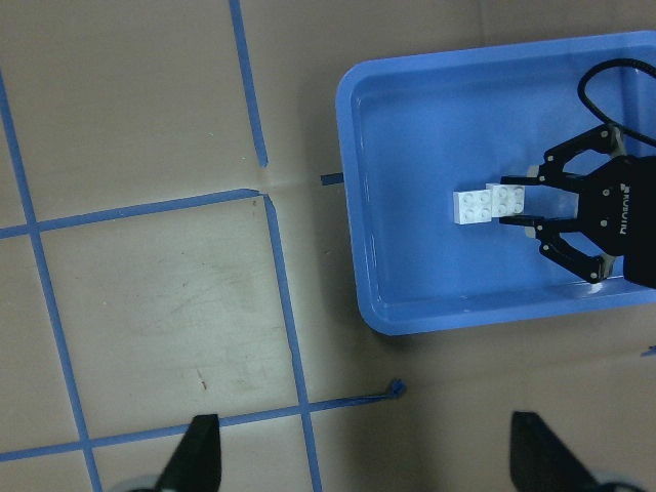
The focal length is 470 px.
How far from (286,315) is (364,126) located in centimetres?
21.1

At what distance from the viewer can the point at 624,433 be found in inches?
21.01

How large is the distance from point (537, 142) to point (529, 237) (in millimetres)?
97

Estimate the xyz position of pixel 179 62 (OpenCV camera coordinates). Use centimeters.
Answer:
(-15.0, -18.0, 46.5)

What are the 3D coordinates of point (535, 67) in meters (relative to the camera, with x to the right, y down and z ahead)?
(0.202, -0.177, 0.470)

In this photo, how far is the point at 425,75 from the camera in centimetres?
45.9

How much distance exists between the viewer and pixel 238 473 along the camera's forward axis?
524 millimetres

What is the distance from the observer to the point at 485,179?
1.605 ft

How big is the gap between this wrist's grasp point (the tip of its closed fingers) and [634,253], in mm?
270

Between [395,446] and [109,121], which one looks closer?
[109,121]

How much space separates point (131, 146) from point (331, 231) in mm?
218

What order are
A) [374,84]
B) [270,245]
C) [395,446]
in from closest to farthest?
[374,84], [270,245], [395,446]

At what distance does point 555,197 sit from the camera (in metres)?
0.492

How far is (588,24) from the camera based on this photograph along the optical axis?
0.473 m

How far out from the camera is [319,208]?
1.603ft

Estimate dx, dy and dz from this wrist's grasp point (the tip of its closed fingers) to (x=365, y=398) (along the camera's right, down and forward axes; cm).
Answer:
(2.4, 10.8, 35.6)

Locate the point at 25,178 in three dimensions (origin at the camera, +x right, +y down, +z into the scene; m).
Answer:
(-0.309, -0.067, 0.475)

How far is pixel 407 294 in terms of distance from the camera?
50.2 cm

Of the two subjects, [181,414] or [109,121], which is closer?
[109,121]

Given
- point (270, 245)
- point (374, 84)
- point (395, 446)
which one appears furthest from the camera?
point (395, 446)

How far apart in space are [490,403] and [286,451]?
23.1cm

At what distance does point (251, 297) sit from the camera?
0.498 metres

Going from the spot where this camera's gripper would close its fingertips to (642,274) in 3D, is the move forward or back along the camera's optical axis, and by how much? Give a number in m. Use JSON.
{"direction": "forward", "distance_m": 0.167}

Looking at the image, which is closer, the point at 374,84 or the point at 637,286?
the point at 374,84

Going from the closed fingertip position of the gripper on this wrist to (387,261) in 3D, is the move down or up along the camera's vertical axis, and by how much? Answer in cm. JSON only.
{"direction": "up", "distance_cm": 4.1}

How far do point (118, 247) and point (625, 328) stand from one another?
54.9 cm

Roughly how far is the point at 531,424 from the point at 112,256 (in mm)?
455
